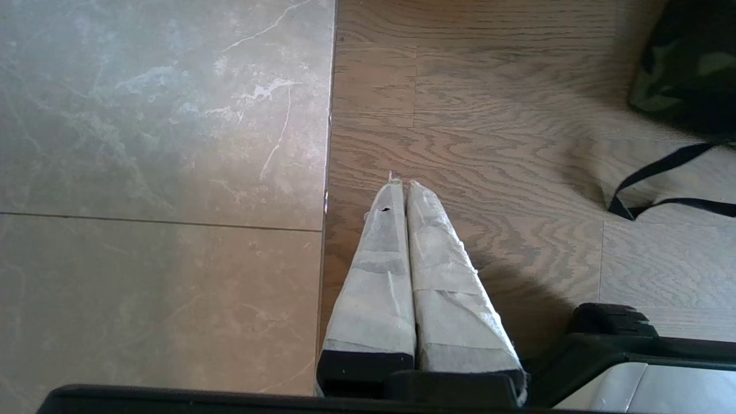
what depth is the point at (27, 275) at 60.1 centimeters
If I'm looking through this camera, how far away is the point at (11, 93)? 59.1 centimeters
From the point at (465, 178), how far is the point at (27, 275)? 72.7 centimeters
